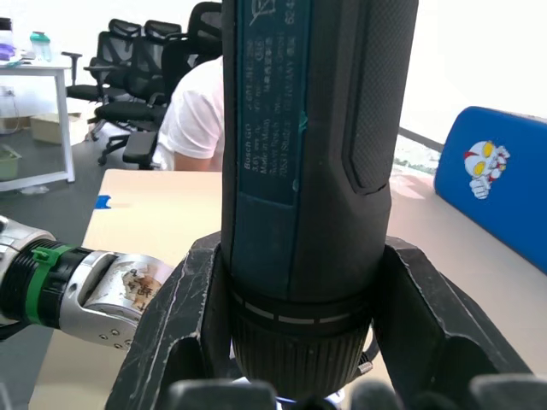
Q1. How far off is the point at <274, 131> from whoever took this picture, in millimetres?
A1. 59 millimetres, roughly.

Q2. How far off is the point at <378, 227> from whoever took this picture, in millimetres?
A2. 69 millimetres, roughly.

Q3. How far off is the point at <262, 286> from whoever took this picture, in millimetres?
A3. 70 millimetres, roughly.

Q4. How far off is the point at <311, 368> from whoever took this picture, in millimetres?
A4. 77 millimetres, roughly.

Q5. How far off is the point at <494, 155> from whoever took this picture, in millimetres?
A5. 579 millimetres, roughly.

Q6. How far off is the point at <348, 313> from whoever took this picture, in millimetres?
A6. 73 millimetres, roughly.

